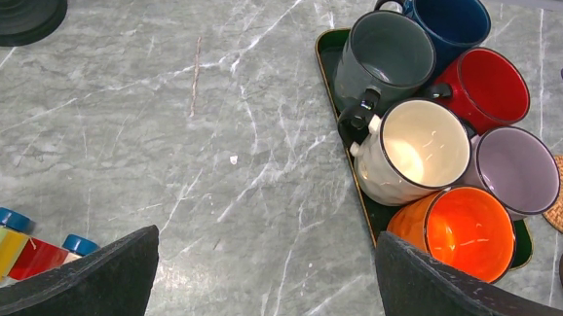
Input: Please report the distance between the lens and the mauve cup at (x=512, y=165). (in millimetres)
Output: I'd say 397mm.
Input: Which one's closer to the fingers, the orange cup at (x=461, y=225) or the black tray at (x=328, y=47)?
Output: The orange cup is the closer one.
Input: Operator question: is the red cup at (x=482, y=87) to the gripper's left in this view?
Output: no
